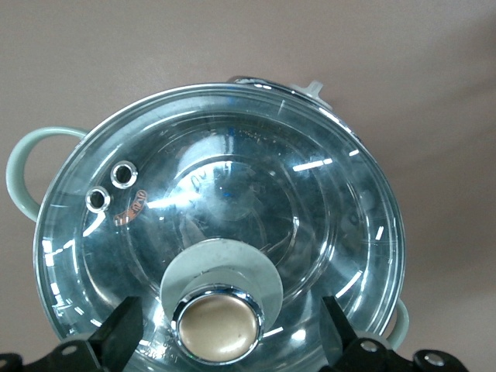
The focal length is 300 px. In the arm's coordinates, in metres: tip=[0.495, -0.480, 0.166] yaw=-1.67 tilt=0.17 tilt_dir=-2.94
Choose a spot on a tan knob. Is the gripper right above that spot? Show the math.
Tan knob: pixel (217, 329)
Going straight down, the gripper lands at: (231, 302)
Gap right in the image ≈ -0.007 m
Gap up in the image ≈ 0.001 m
Image right, in the arm's axes = (cos(yaw), sin(yaw)) = (cos(-1.67), sin(-1.67)) = (-0.099, -0.995)
Image up, in the arm's axes = (-sin(yaw), cos(yaw)) = (0.995, -0.099)
Move = gap right * image right + gap up * image up = -0.007 * (-0.099, -0.995) + 0.001 * (0.995, -0.099) = (0.002, 0.007) m
Target = tip + move = (0.495, -0.480) + (0.002, 0.007) = (0.497, -0.473) m
Length of the move = sqrt(0.002^2 + 0.007^2) = 0.007 m
Lined up (within 0.02 m)? 0.007 < 0.02, so yes
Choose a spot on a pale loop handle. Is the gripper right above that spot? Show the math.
Pale loop handle: pixel (15, 172)
Going straight down, the gripper lands at: (231, 302)
Gap right in the image ≈ -0.130 m
Gap up in the image ≈ 0.068 m
Image right, in the arm's axes = (cos(yaw), sin(yaw)) = (cos(-1.67), sin(-1.67)) = (-0.099, -0.995)
Image up, in the arm's axes = (-sin(yaw), cos(yaw)) = (0.995, -0.099)
Move = gap right * image right + gap up * image up = -0.130 * (-0.099, -0.995) + 0.068 * (0.995, -0.099) = (0.081, 0.123) m
Target = tip + move = (0.495, -0.480) + (0.081, 0.123) = (0.576, -0.357) m
Length of the move = sqrt(0.081^2 + 0.123^2) = 0.147 m
Lined up (within 0.02 m)? 0.147 >= 0.02, so no
